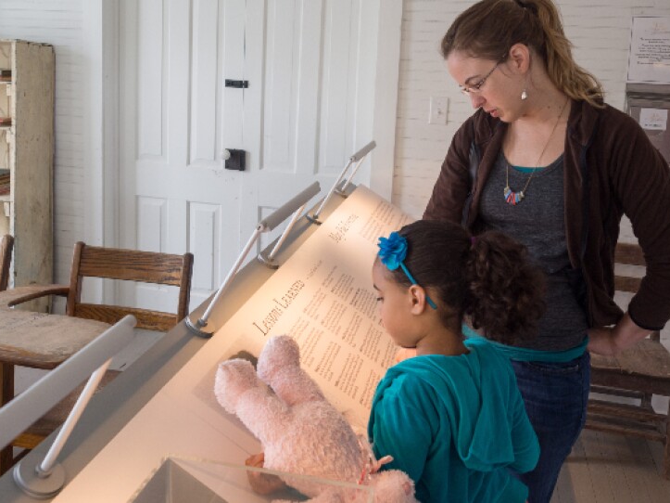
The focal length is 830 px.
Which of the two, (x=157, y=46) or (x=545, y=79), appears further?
(x=157, y=46)

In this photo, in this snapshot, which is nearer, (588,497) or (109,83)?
(588,497)

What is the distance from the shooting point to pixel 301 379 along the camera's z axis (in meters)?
1.07

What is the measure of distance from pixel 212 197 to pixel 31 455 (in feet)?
12.3

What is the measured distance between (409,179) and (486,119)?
2.36 m

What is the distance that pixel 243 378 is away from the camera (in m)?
1.03

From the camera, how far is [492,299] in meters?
1.22

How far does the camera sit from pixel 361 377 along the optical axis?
4.87 feet

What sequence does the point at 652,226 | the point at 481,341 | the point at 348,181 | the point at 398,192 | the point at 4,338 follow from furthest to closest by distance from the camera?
the point at 398,192, the point at 348,181, the point at 4,338, the point at 652,226, the point at 481,341

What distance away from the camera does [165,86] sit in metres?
4.49

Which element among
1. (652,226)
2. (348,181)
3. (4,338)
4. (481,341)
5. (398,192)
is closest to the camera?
(481,341)

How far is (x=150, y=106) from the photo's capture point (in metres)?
4.54

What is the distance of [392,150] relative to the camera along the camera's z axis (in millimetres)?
4006

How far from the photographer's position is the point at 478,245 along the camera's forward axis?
124 cm

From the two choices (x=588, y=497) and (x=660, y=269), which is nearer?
(x=660, y=269)

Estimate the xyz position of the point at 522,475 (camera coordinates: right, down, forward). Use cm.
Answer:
(35, 42, 158)

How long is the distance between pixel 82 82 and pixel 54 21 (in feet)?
1.26

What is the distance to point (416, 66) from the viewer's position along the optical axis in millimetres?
3926

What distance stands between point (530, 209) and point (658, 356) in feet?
7.21

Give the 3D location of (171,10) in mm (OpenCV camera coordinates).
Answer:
(-862, -1271, 4394)

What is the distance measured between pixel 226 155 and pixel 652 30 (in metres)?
2.14

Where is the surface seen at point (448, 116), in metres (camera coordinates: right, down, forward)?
(0.53, -0.63, 3.94)

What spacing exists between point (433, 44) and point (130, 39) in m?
1.69
